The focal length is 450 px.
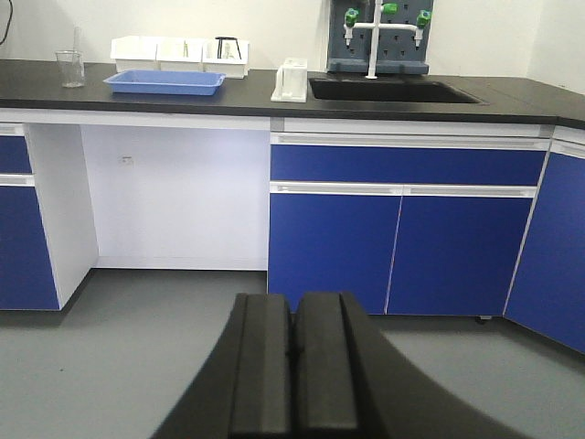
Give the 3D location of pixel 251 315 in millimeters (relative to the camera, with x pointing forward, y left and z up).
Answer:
(103, 9, -24)

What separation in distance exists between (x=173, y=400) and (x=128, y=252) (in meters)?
0.701

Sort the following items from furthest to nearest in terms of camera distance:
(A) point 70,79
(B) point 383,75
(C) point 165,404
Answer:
(B) point 383,75
(A) point 70,79
(C) point 165,404

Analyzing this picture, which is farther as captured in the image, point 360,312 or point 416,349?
point 416,349

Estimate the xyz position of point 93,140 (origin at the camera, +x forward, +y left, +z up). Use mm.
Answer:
(1597, 699, 242)

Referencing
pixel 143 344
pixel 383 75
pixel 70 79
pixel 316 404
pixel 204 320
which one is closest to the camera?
pixel 316 404

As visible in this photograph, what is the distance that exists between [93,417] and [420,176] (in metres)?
1.086

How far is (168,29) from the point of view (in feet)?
5.881

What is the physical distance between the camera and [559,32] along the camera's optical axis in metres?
1.695

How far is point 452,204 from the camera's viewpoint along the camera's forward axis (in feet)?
4.374

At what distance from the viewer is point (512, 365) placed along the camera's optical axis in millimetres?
1396

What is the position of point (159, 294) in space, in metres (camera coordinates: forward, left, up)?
(1.696, 0.498, -0.318)

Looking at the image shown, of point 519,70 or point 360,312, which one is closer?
point 360,312

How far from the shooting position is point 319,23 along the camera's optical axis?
1780 mm

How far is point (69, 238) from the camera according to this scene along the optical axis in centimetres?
152.1

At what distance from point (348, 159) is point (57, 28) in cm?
132.9

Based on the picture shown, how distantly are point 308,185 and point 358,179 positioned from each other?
0.144 meters

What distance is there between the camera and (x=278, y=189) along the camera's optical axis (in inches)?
51.55

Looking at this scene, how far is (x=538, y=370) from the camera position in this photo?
1.376 metres

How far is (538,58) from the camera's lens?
180.1 cm

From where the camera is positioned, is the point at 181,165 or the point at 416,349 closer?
the point at 416,349

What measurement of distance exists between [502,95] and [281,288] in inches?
37.03

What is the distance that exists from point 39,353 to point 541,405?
1.457 m
